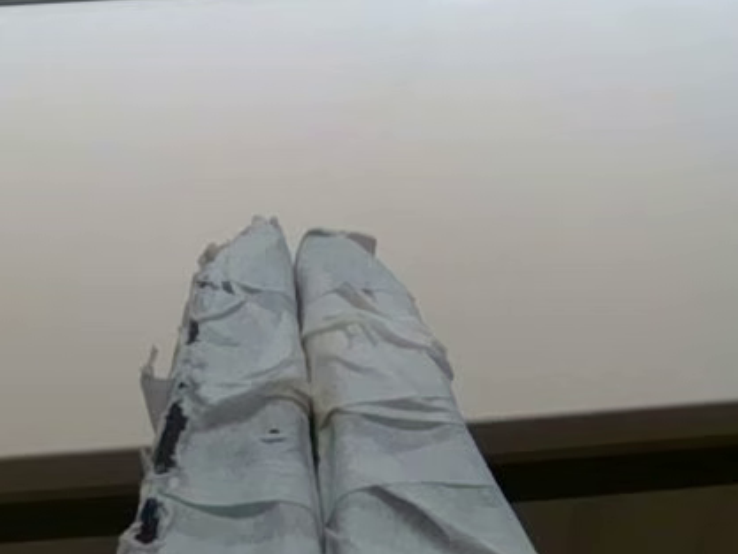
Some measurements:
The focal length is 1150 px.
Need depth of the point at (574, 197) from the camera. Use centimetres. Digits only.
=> 42.2
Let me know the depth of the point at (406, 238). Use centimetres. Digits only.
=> 39.7
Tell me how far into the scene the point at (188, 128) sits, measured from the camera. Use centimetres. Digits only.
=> 43.7
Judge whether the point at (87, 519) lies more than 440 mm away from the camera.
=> no
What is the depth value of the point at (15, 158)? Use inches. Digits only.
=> 16.3
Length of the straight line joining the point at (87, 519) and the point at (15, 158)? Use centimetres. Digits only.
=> 15.5
